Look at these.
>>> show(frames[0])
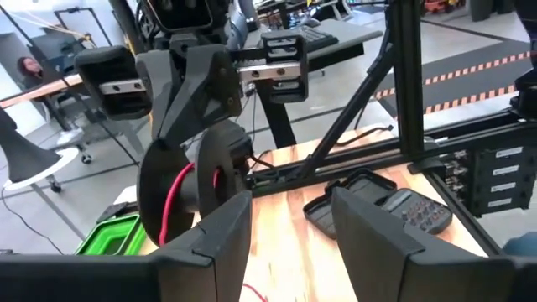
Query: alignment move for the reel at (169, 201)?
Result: Left by 6.4 cm, then down by 1.8 cm.
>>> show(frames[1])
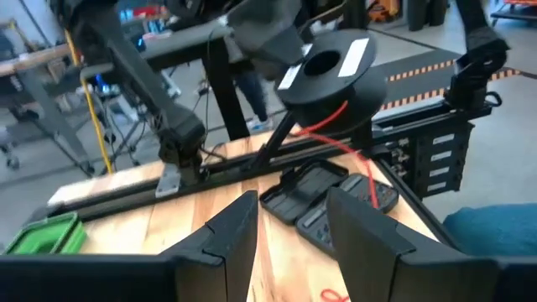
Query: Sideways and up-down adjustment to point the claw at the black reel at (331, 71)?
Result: Right by 2.5 cm, then up by 4.6 cm.
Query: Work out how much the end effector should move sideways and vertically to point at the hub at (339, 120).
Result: Right by 3.3 cm, then up by 1.6 cm.
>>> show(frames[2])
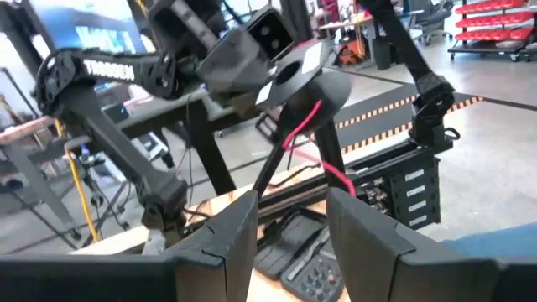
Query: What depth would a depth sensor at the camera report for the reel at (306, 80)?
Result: 17.2 cm.
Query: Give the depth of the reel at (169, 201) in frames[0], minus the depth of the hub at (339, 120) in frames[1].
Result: -2.8 cm.
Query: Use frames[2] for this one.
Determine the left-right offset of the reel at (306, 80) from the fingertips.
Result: Right by 1.2 cm.
